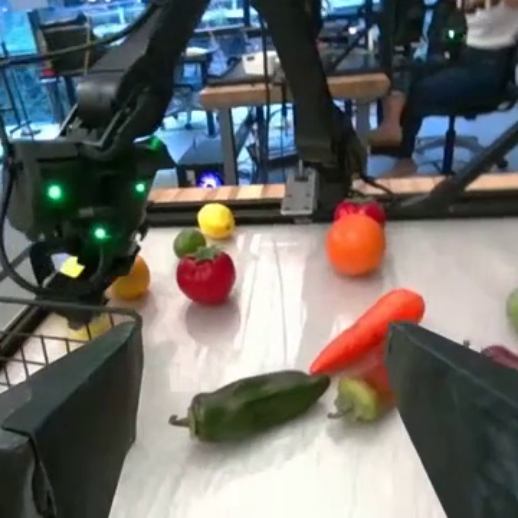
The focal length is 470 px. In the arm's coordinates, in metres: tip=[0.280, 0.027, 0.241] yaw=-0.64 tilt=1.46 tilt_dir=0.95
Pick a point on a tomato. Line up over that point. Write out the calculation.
Tomato: at (205, 274)
Going straight down, the gripper lands: below the picture
Offset right in the picture ≈ -0.048 m
Offset up in the picture ≈ 0.384 m
Picture right, in the arm's axes = (cos(yaw), sin(yaw)) = (cos(-0.64), sin(-0.64)) = (0.802, -0.597)
Picture up, in the arm's axes = (-sin(yaw), cos(yaw)) = (0.597, 0.802)
Move = offset right × picture right + offset up × picture up = -0.048 × (0.802, -0.597) + 0.384 × (0.597, 0.802) = (0.191, 0.337) m
Target = tip + move = (0.280, 0.027) + (0.191, 0.337) = (0.471, 0.364) m
Length of the move = √(0.191² + 0.337²) = 0.387 m
Lined up before moving (within 0.02 m)? 0.387 ≥ 0.02, so no
